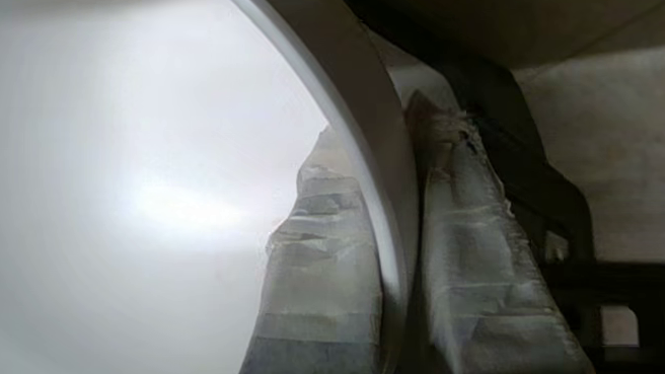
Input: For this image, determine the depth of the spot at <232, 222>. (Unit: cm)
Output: 20.3 centimetres.
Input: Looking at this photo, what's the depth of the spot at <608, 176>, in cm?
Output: 65.5 centimetres.
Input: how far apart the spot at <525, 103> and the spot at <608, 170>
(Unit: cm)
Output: 12.5 centimetres.
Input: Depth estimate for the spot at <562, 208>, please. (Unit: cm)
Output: 45.4 centimetres.
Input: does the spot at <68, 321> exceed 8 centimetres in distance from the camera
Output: Yes.
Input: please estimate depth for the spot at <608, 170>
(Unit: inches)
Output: 25.6 inches.
